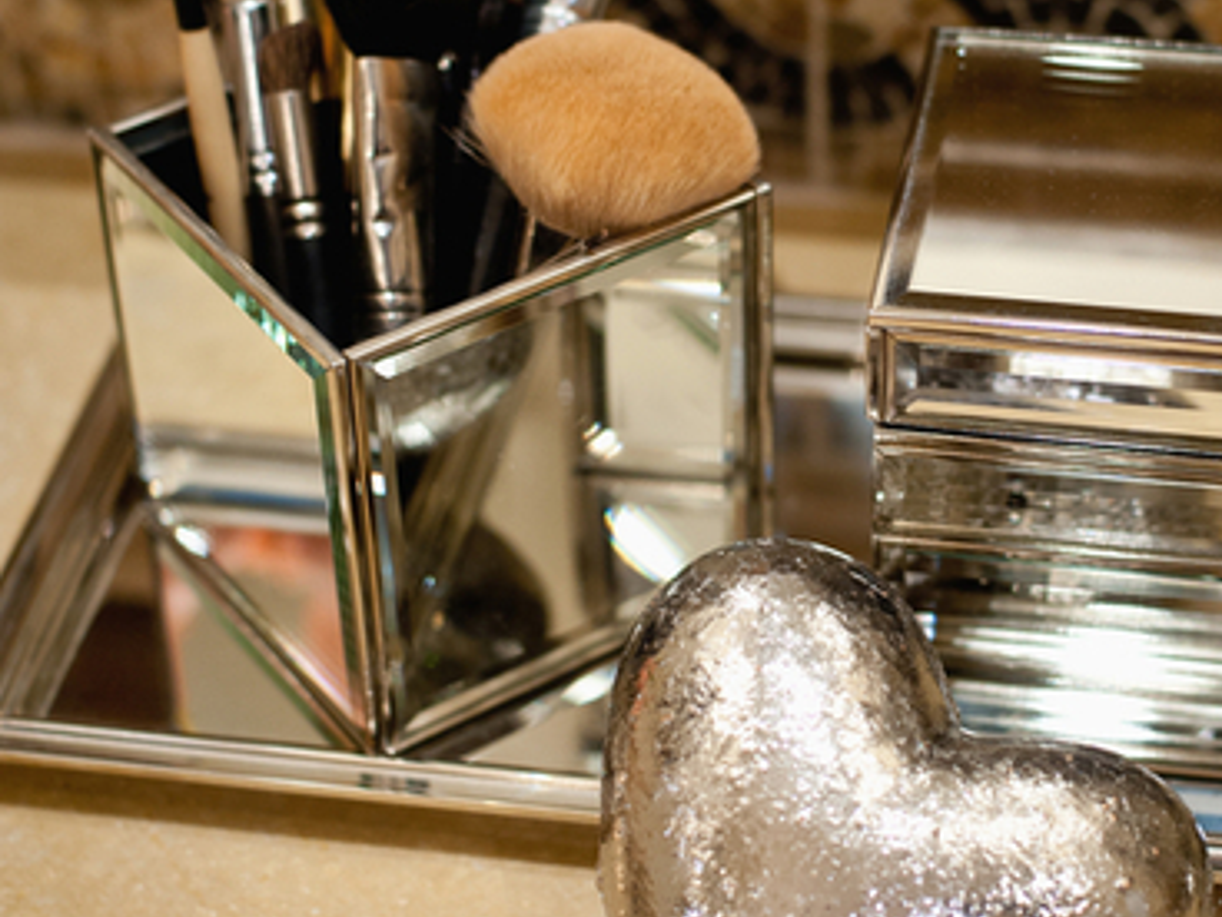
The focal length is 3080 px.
The makeup brush at [396, 38] sits fifty-seven centimetres from the camera.
For the fluffy brush head at [609, 127], the width is five centimetres.
The distance between the lens and the hinged glass lid is fifty-seven centimetres.
